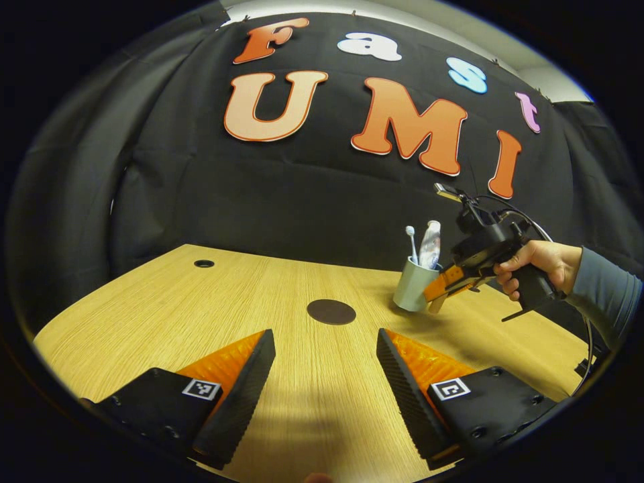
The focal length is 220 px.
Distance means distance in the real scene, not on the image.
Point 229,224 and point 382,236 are 18.4 in apart.
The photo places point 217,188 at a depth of 22.4 in.
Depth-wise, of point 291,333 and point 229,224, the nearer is point 291,333.
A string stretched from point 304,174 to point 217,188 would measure 10.5 in.
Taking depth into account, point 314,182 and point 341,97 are 12.5 in apart.
